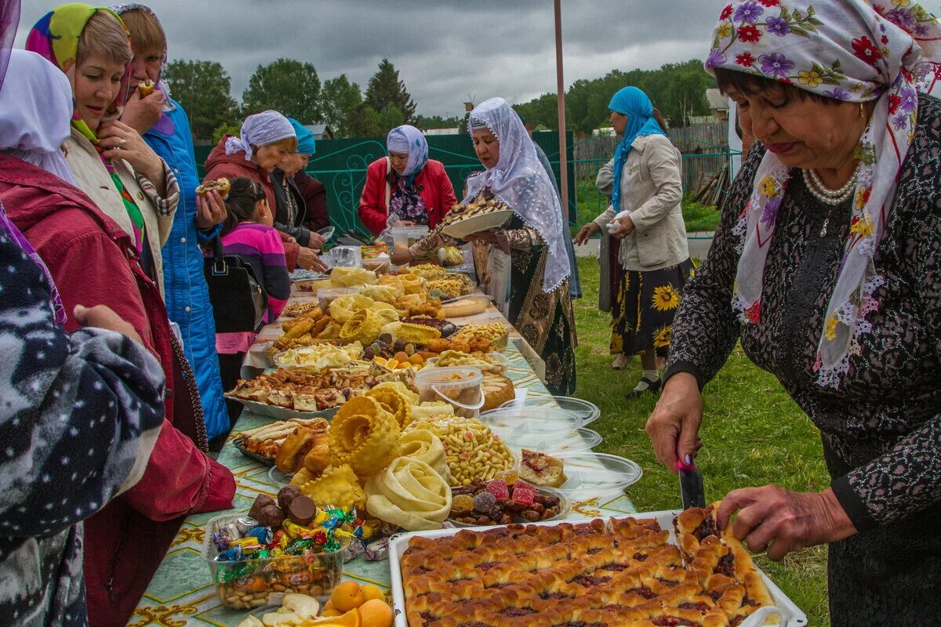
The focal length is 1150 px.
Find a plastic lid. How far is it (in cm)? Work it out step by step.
Pixel: (561, 404)
Endpoints: (500, 405), (601, 411)
Size in pixels = √((601 - 500)² + (411 - 405)²) = 101 px
Physical size ≈ 19.8 cm
Depth = focal length × physical size / size in pixels = 1150 × 19.8 / 101 = 225.4 cm
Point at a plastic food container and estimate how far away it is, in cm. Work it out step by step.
Pixel: (269, 574)
Endpoints: (208, 568), (339, 579)
Size in pixels = √((339 - 208)² + (579 - 568)²) = 131 px
Physical size ≈ 18.6 cm
Depth = focal length × physical size / size in pixels = 1150 × 18.6 / 131 = 163.3 cm
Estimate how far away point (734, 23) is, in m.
1.64
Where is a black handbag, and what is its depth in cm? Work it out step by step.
Pixel: (234, 292)
Endpoints: (213, 241), (249, 331)
Size in pixels = √((249 - 213)² + (331 - 241)²) = 97 px
Physical size ≈ 28.2 cm
Depth = focal length × physical size / size in pixels = 1150 × 28.2 / 97 = 334.3 cm
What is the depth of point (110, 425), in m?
1.27
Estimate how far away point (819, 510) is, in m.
1.54
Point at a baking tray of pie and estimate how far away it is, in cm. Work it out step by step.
Pixel: (281, 410)
Endpoints: (223, 395), (332, 416)
Size in pixels = √((332 - 223)² + (416 - 395)²) = 111 px
Physical size ≈ 22.9 cm
Depth = focal length × physical size / size in pixels = 1150 × 22.9 / 111 = 237.3 cm
